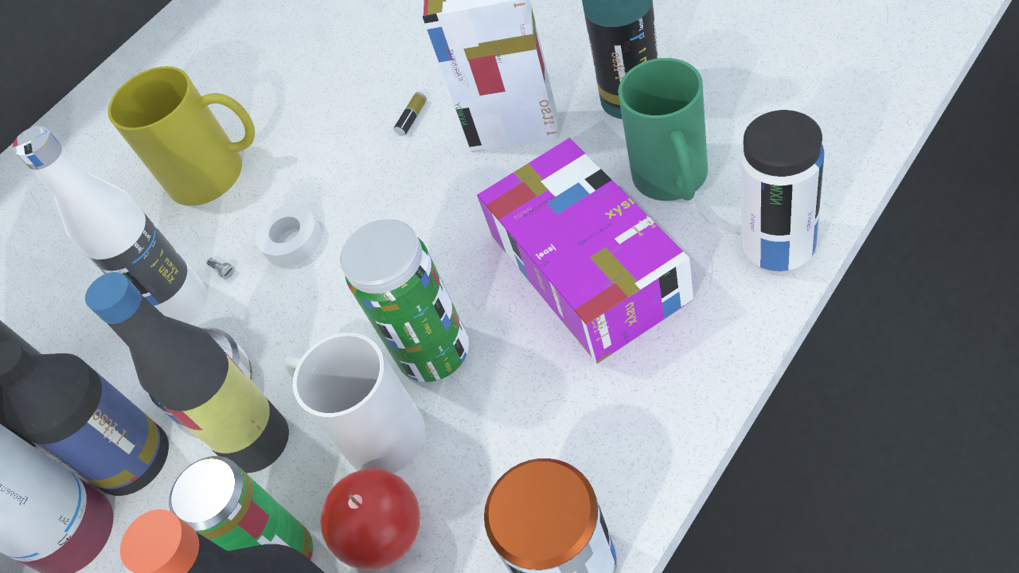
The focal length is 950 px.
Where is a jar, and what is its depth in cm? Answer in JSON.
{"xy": [781, 189], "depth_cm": 70.0}
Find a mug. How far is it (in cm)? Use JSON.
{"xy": [181, 136], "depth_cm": 91.5}
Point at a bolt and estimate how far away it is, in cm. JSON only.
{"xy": [221, 268], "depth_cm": 90.8}
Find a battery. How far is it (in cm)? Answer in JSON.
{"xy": [410, 114], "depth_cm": 97.6}
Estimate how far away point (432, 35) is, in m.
0.822
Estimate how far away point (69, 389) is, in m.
0.711
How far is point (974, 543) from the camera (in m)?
1.400
